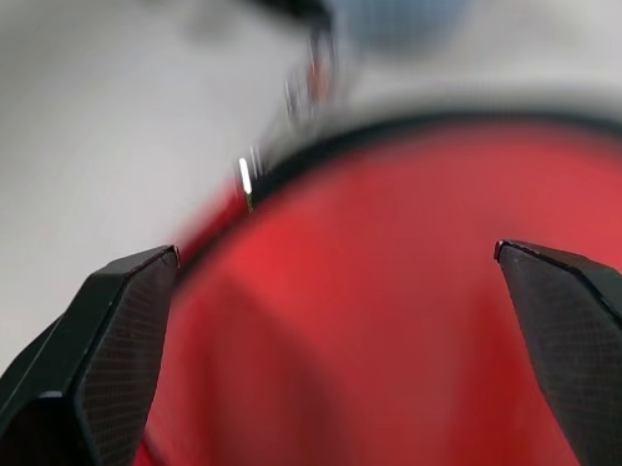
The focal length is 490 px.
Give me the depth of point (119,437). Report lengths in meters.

Roughly 0.070m

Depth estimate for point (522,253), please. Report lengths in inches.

Roughly 4.0in

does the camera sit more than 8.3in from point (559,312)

Nope

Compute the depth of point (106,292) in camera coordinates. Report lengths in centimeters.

Roughly 7.4cm

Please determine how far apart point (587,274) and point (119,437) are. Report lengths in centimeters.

Roughly 7.6cm

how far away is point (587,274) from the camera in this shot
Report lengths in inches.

Roughly 3.1in

